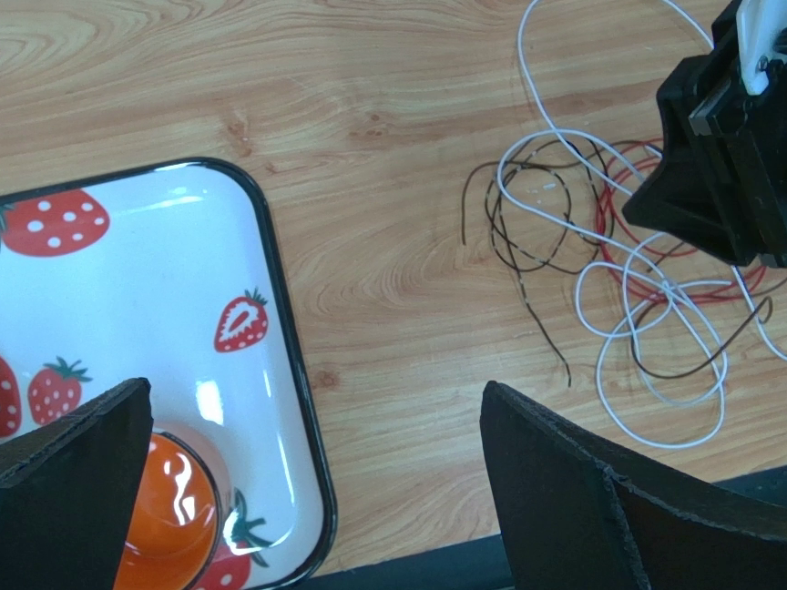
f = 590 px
Query: For a narrow frame that holds only half the photo, left or right, which half should go in so the orange cup seen at (x=175, y=527) is excluded?
Result: right
Query: If you stood in front of the camera looking at it, would the strawberry tray seen at (x=86, y=283) be on your left?
Result: no
